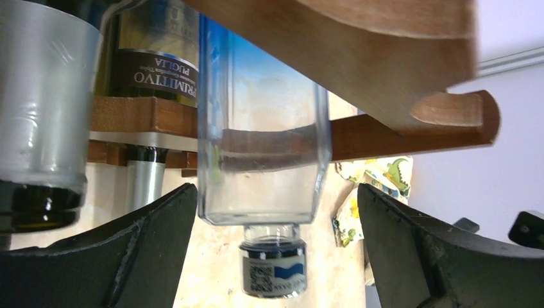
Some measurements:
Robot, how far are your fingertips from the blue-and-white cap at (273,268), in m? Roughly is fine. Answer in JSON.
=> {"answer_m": 0.04}
